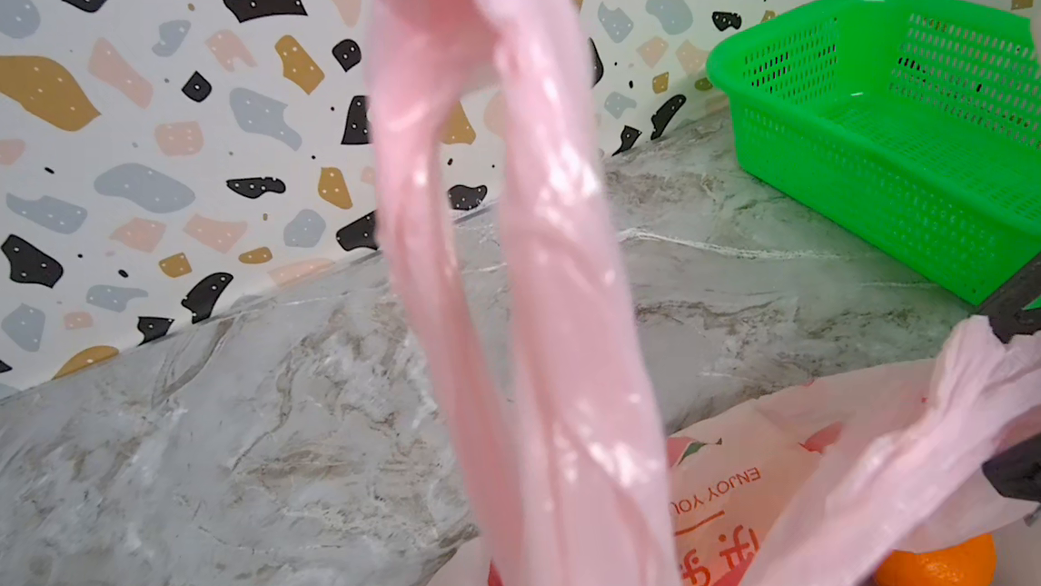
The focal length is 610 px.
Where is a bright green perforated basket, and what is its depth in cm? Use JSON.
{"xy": [902, 119], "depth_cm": 63.2}
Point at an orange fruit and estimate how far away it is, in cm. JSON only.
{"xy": [938, 581], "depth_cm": 26.5}
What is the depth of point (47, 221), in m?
0.459
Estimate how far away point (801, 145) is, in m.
0.505
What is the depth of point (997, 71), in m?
0.566
